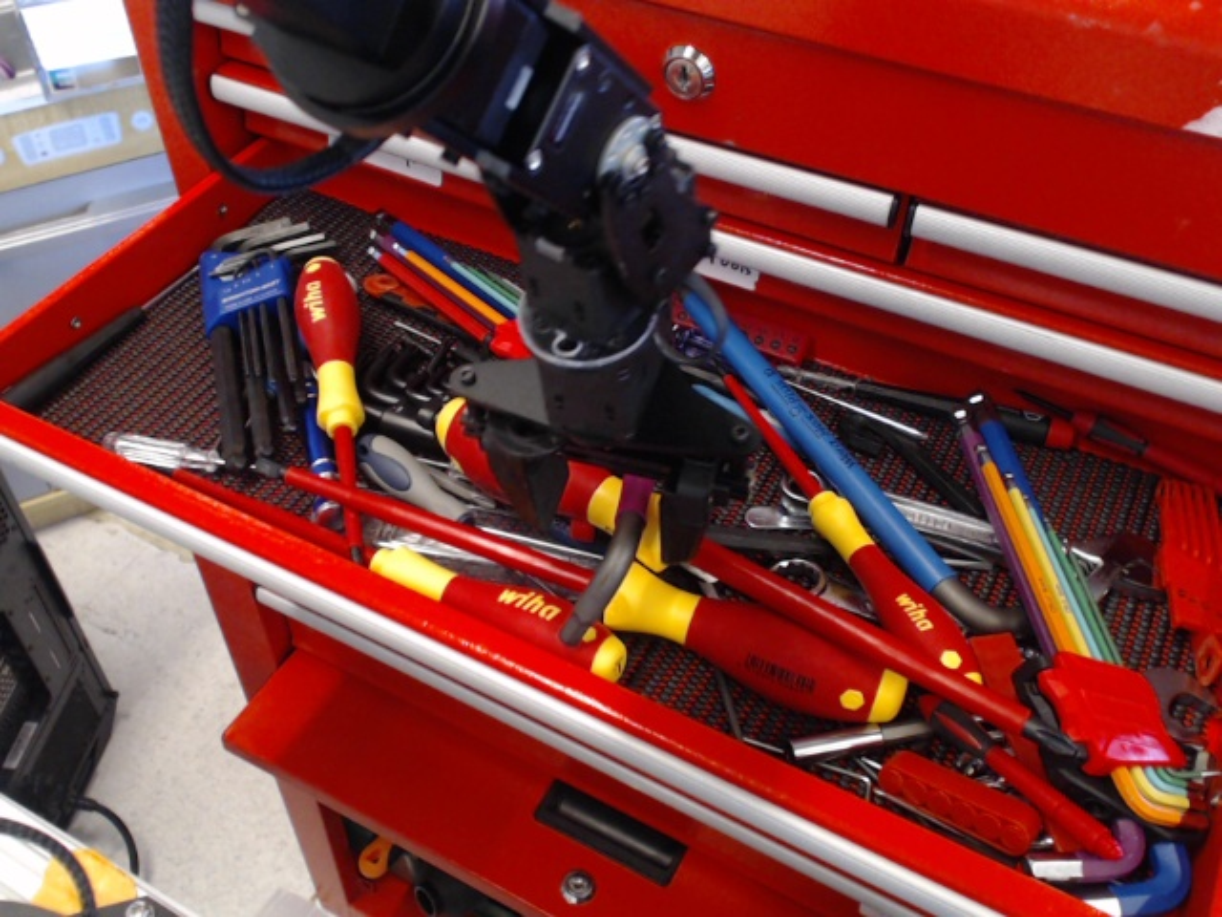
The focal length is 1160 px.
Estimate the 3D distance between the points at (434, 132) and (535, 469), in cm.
18.9
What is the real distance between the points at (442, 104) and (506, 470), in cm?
19.9
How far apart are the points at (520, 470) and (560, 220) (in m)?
0.11
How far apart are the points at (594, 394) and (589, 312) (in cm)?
3.9
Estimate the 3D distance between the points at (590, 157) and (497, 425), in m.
0.14
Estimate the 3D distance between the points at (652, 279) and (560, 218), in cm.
2.9
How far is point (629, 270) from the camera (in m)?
0.29
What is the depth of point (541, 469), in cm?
40.5
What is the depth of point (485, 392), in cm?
37.3
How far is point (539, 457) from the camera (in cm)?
40.5
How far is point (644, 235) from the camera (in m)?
0.29
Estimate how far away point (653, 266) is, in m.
0.30
